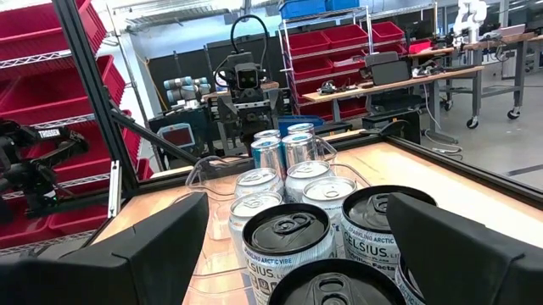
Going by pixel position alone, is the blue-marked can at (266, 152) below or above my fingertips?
above

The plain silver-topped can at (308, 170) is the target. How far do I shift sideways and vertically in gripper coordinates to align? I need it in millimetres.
33 to the right; 84 down

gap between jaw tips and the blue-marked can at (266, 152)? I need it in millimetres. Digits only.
353

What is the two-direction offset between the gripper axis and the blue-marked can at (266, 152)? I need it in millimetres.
22 to the left; 103 down

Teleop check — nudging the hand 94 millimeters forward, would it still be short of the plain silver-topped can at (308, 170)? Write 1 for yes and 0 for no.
1

